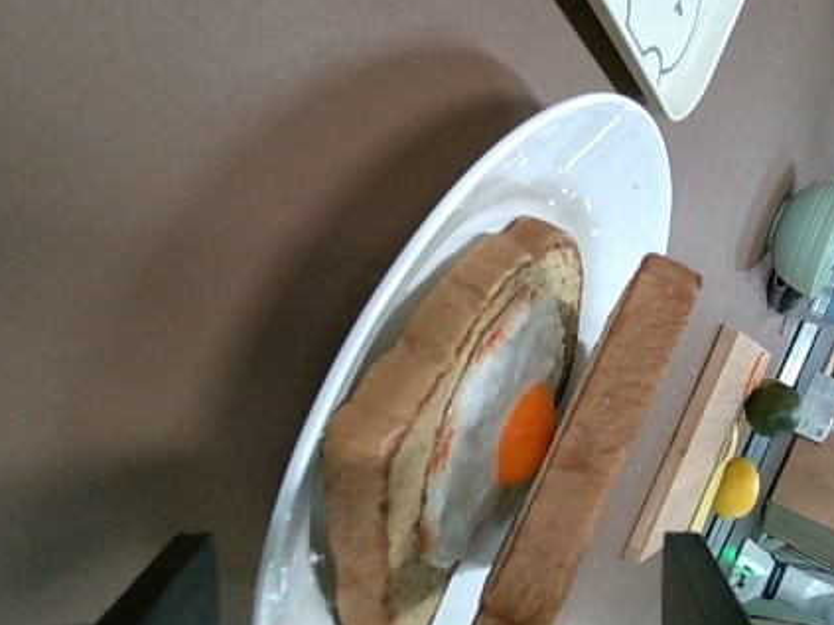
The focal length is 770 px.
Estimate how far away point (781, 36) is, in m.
0.504
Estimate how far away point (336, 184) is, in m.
0.186
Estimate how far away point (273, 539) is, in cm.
15.6
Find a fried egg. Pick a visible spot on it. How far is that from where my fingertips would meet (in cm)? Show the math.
Where the fingertips would meet: pixel (442, 549), depth ≈ 16.4 cm
Fried egg: pixel (513, 420), depth ≈ 23.2 cm
Forward = object depth − fingertip depth = 23.2 − 16.4 = 6.8 cm
Right of the fingertips ≈ 1.7 cm
Down from the fingertips ≈ -1.4 cm
Total distance = √(forward² + right² + down²) = √(6.8² + 1.7² + (-1.4)²) = 7.1 cm
